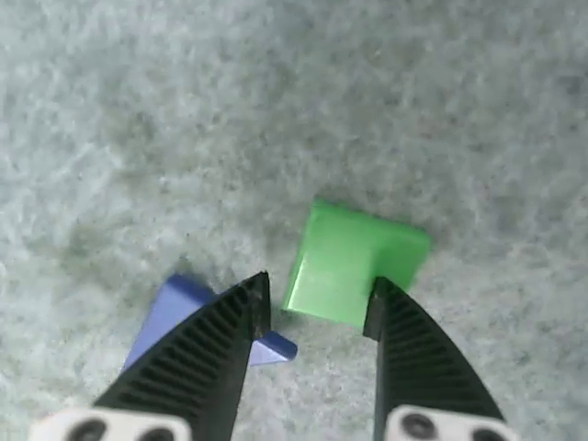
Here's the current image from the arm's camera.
Q: In the actual world, the surface at (444, 290) is how far from the surface at (392, 52) in inches?
A: Approx. 2.7 inches
Q: How far is the surface at (566, 364) from me, looking through this camera in inches?
A: Approx. 5.0 inches
Q: how far is the surface at (566, 364) from the surface at (265, 265) in real life
Give it in inches.
A: Approx. 3.8 inches
Q: Tell me the distance from the camera to the surface at (444, 290). Give it in inches.
A: Approx. 4.9 inches
Q: Need depth of the surface at (265, 265) from the camera. Give it in inches.
A: Approx. 5.1 inches
Q: Identify the one closer to the camera: the surface at (575, 265) or the surface at (323, 418).
A: The surface at (575, 265)
Q: Give me the depth of the surface at (392, 52). Give it in inches.
A: Approx. 4.2 inches
Q: What's the depth to the surface at (277, 368) in inches?
A: Approx. 5.5 inches
